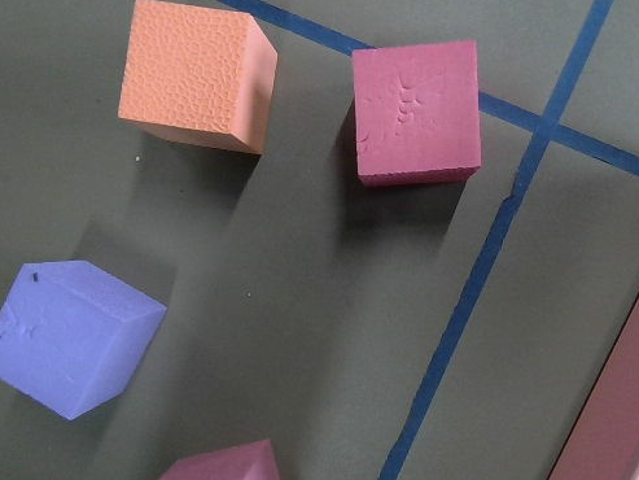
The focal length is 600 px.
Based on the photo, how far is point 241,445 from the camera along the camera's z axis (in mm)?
357

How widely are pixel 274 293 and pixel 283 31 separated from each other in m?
0.153

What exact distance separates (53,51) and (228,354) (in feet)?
0.693

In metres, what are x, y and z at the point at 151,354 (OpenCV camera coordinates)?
(-0.101, 0.069, 0.366)

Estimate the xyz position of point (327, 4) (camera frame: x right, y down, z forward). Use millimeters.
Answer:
(5, -136, 353)

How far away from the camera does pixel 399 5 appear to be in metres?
0.347

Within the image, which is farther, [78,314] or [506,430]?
[506,430]

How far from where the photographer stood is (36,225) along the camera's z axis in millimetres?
376

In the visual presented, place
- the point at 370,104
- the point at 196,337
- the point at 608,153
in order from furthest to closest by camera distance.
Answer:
the point at 196,337, the point at 608,153, the point at 370,104

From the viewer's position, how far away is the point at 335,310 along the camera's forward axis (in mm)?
350

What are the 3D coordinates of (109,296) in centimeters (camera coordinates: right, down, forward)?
(-11.4, 3.1, 33.3)

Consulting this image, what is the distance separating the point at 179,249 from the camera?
0.364m

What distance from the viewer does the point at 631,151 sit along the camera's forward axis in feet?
1.075

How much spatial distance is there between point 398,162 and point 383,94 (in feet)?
0.112

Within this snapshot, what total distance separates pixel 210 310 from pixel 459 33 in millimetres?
217

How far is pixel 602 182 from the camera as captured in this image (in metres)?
0.330

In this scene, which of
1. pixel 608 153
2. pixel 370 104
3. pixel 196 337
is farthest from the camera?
pixel 196 337

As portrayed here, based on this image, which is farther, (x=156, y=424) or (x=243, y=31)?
(x=156, y=424)

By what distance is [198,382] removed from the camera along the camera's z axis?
362 mm

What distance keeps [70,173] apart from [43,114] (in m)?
0.039

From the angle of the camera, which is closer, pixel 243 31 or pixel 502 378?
pixel 243 31

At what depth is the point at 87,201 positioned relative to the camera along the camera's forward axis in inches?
14.65

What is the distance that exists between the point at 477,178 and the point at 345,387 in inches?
5.65
